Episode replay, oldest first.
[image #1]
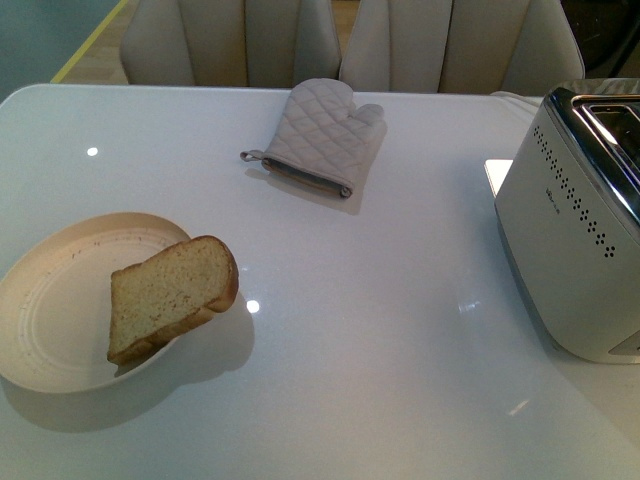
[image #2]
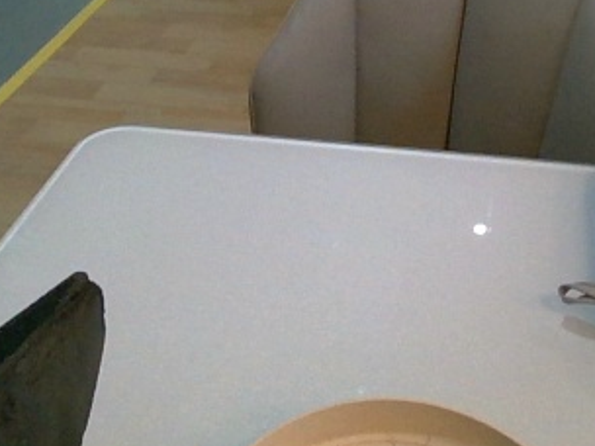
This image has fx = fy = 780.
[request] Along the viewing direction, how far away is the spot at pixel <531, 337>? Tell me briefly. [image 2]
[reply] The depth is 22.8 inches.
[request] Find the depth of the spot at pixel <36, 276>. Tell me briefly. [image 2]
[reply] Close to 25.7 inches.
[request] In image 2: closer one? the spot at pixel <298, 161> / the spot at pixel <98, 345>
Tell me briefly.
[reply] The spot at pixel <98, 345>, I think.
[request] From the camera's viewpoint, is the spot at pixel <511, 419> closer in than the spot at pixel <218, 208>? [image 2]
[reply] Yes
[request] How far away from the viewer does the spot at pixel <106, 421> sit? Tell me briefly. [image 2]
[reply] Roughly 21.1 inches.
